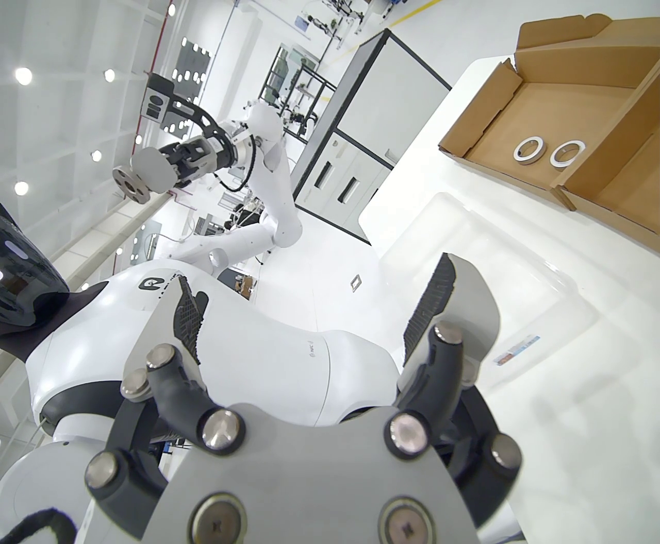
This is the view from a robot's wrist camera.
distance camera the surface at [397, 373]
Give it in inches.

21

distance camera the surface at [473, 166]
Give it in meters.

0.50

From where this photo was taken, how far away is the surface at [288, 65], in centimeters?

426

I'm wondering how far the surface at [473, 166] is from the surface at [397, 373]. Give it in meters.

0.48

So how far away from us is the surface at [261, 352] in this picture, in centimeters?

43

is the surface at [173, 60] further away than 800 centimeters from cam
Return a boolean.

false

